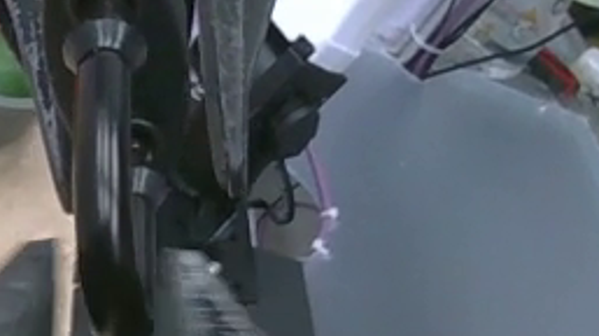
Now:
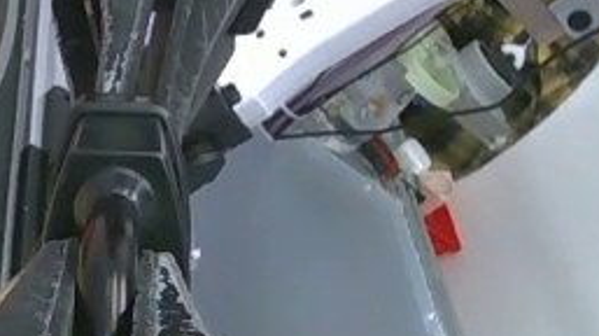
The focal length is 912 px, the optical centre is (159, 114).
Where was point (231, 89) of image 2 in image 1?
[302, 42]
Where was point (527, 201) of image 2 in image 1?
out of view
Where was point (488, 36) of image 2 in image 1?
out of view
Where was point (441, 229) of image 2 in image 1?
out of view
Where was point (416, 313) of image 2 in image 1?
out of view
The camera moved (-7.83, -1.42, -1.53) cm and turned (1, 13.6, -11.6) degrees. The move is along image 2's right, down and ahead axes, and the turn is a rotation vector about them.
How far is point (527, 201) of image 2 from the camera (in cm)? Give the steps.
Same point in image 1: out of view, so can't triangulate
Depth by eye ~ 296.3 cm
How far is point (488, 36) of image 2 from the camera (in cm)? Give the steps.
Same point in image 1: out of view, so can't triangulate
Depth by eye ~ 150.7 cm
